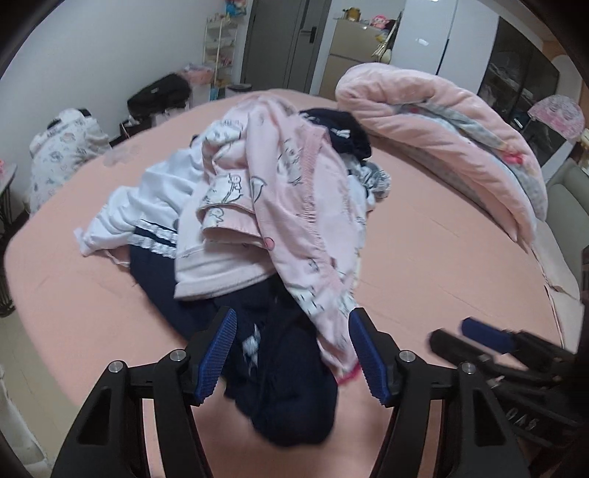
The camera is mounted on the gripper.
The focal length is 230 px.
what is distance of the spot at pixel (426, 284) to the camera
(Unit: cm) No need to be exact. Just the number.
28
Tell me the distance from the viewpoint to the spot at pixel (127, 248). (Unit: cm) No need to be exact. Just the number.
23
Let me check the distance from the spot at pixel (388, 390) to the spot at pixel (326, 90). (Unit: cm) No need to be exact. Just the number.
214
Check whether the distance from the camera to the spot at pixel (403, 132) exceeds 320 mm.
Yes.
